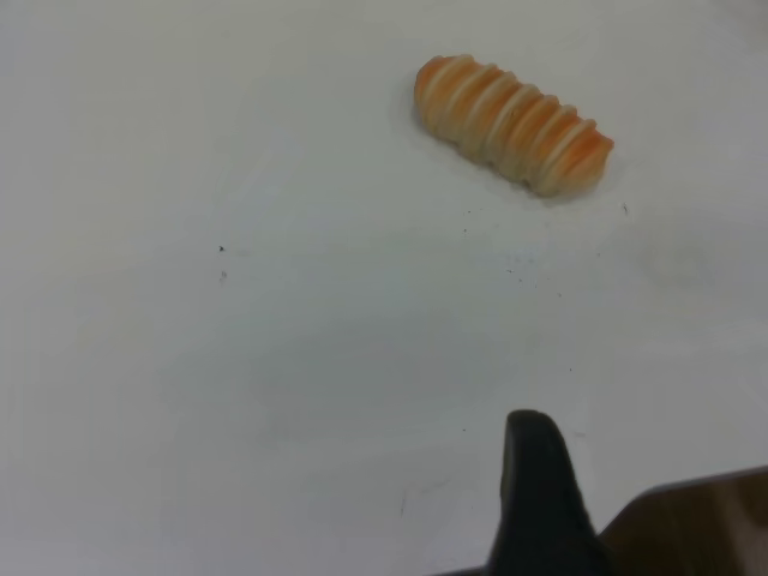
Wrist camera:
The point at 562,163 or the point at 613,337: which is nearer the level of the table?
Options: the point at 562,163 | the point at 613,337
the point at 613,337
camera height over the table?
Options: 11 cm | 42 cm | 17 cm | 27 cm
42 cm
